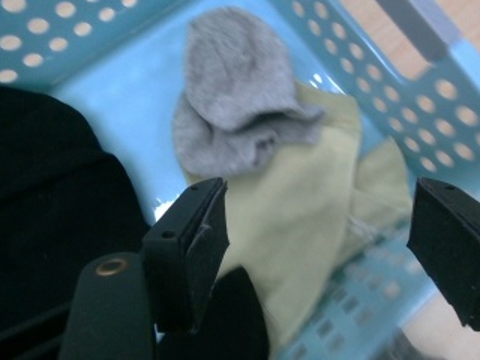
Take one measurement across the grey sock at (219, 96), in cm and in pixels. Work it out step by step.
Actual size ≈ 6.6 cm
Edge pixels: (176, 116), (290, 64)
Apparent size = √((290 - 176)² + (116 - 64)²) = 125 px
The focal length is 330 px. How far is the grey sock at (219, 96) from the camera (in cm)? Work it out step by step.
Depth = focal length × actual size / apparent size = 330 × 6.6 / 125 = 17.4 cm
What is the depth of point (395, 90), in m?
0.172
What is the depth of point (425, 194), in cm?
9.1
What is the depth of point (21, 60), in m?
0.166
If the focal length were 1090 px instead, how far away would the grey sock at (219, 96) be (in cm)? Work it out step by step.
Depth = focal length × actual size / apparent size = 1090 × 6.6 / 125 = 57.6 cm
